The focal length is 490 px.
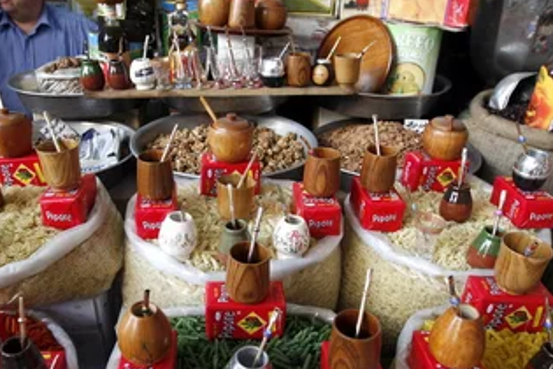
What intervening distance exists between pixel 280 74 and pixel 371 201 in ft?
2.68

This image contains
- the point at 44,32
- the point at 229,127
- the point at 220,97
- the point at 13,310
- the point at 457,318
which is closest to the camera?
the point at 457,318

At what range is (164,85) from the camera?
2009mm

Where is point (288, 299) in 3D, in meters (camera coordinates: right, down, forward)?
(0.03, 0.35, 1.45)

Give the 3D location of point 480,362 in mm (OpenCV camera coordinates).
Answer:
(446, 396, 1086)

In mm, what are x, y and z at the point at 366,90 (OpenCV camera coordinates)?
(382, -403, 2193)

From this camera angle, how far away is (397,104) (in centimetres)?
217

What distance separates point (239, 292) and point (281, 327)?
0.17m

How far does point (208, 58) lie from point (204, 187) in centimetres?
78

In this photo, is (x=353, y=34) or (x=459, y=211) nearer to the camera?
(x=459, y=211)

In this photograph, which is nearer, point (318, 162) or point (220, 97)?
point (318, 162)

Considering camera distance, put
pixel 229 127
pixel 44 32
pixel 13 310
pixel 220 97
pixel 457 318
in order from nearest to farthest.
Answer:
pixel 457 318 < pixel 13 310 < pixel 229 127 < pixel 220 97 < pixel 44 32

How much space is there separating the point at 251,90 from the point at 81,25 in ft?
4.64

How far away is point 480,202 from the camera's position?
1726mm

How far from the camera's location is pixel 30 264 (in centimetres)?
125

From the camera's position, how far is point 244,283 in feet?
3.71

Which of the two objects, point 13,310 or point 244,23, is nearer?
point 13,310

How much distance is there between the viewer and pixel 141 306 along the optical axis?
1020 mm

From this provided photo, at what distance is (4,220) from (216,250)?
2.10ft

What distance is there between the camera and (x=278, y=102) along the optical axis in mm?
2094

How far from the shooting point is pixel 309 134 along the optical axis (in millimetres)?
2071

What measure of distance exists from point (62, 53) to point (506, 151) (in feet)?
7.70

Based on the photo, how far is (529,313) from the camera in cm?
128
